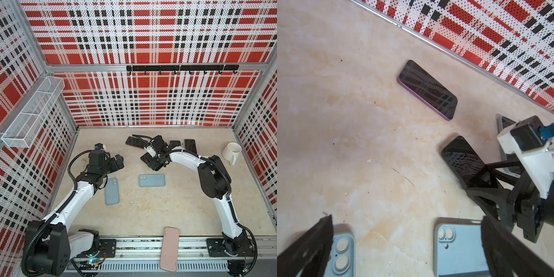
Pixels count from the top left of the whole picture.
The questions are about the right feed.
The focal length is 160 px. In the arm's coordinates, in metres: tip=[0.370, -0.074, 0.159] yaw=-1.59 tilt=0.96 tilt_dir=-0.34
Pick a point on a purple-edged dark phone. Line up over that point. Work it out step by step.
Purple-edged dark phone: pixel (427, 90)
Where the gripper would land: (361, 219)
Error right in the image ≈ 0.113 m
Error up in the image ≈ 0.235 m
Image right, in the arm's axes = (cos(yaw), sin(yaw)) = (cos(-1.59), sin(-1.59)) = (-0.019, -1.000)
Image up, in the arm's axes = (-sin(yaw), cos(yaw)) = (1.000, -0.019)
Move = error right × image right + error up × image up = 0.113 × (-0.019, -1.000) + 0.235 × (1.000, -0.019) = (0.233, -0.117) m
Goal = tip + move = (0.370, -0.074) + (0.233, -0.117) = (0.603, -0.191) m
Distance to move = √(0.233² + (-0.117)²) = 0.261 m
Already lined up (within 0.02 m)? 0.261 ≥ 0.02, so no
